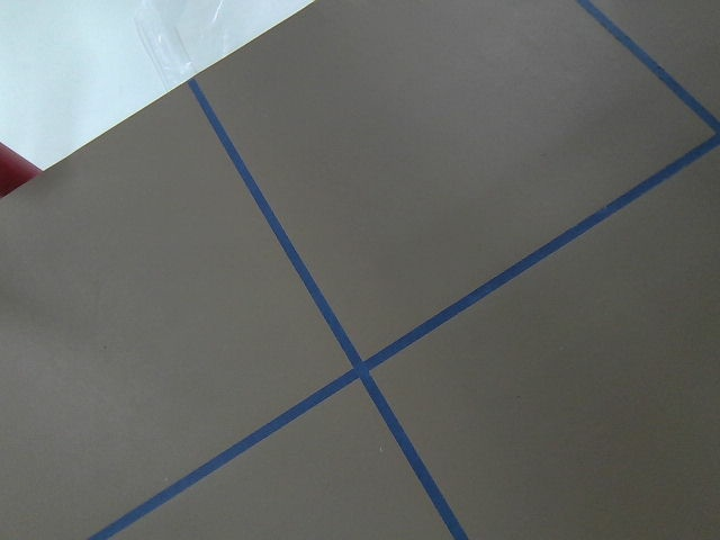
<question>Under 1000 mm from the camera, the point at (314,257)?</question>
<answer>yes</answer>
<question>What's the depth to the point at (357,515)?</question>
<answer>437 mm</answer>
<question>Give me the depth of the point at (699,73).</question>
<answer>505 mm</answer>
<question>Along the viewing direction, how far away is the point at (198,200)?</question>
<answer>561 mm</answer>
